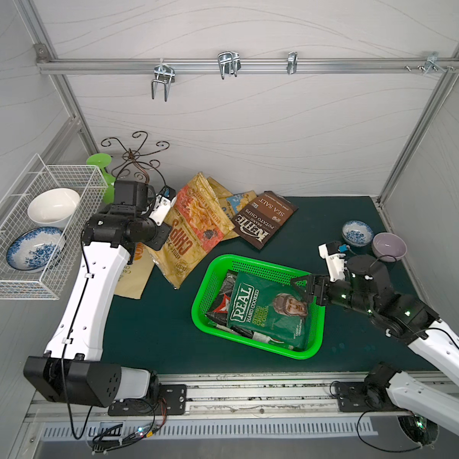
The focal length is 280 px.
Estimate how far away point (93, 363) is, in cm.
38.7
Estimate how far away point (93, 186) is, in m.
0.74
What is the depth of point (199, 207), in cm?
88.0
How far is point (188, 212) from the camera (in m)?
0.85
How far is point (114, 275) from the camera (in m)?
0.47
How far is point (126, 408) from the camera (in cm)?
73.9
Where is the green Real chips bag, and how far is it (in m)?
(275, 309), 0.873 m
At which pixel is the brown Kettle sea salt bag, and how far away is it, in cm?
(260, 219), 113.9 cm
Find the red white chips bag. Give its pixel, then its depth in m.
(132, 276), 0.984 m
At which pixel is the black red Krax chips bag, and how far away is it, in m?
(219, 314), 0.871 m
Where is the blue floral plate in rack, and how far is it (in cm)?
(34, 249), 66.2 cm
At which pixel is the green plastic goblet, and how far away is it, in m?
(100, 160), 0.882 m
